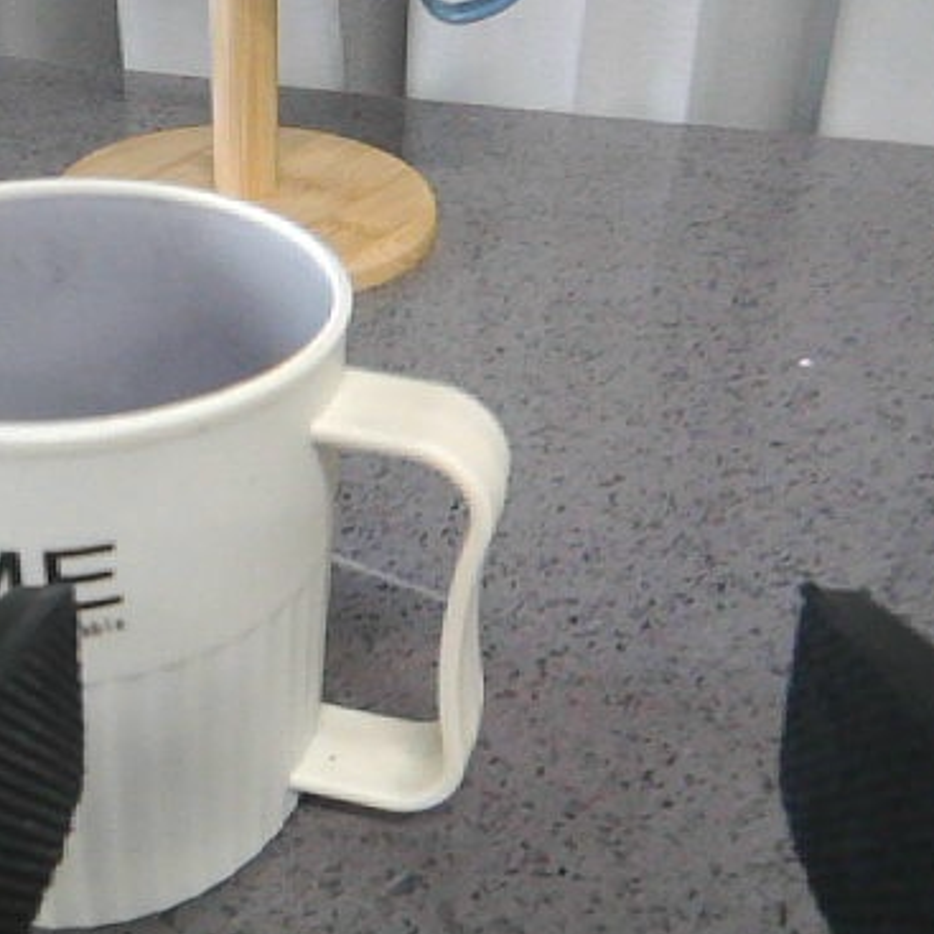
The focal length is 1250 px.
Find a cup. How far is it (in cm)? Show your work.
Pixel: (82, 385)
Opposite edges: (66, 182), (254, 854)
Size in the image = √((254 − 66)² + (854 − 182)²) = 698 px
True size ≈ 11.8 cm
Depth = focal length × true size / size in the image = 1250 × 11.8 / 698 = 21.1 cm
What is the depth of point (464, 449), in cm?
17.9
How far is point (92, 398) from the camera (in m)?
0.235
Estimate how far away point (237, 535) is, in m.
0.172
